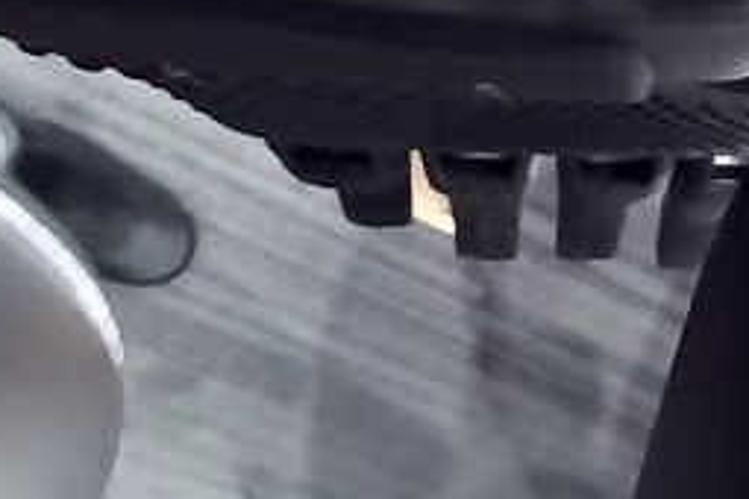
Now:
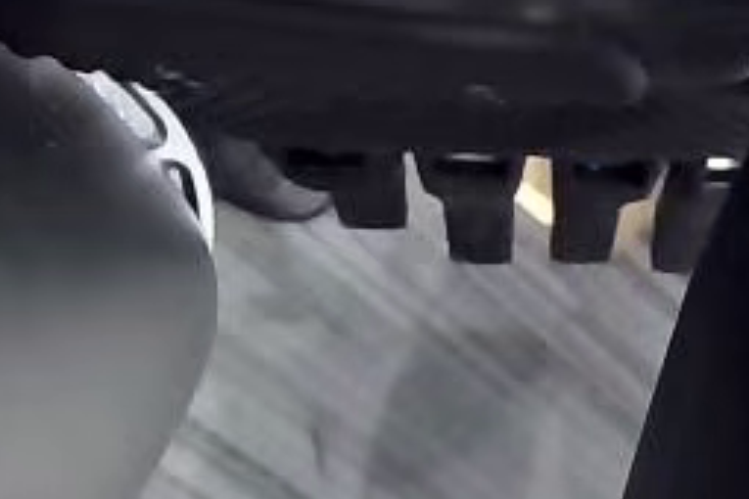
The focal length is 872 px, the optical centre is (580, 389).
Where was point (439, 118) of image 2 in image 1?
on the gripper
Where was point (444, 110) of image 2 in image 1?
on the gripper
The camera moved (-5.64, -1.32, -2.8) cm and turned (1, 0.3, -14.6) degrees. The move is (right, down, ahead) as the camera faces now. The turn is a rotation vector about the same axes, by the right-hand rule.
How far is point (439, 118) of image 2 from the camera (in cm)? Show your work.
In image 1: it moves with the camera, so can't triangulate
Depth ≈ 8.0 cm
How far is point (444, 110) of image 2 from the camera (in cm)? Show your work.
In image 1: it moves with the camera, so can't triangulate
Depth ≈ 7.8 cm
